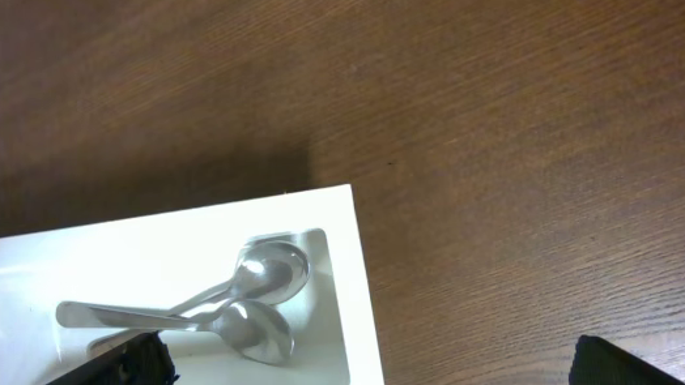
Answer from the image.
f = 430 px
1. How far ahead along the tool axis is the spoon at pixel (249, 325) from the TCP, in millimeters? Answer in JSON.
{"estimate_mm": 149}
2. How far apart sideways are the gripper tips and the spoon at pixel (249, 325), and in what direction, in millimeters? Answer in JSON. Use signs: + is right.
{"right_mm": -79}
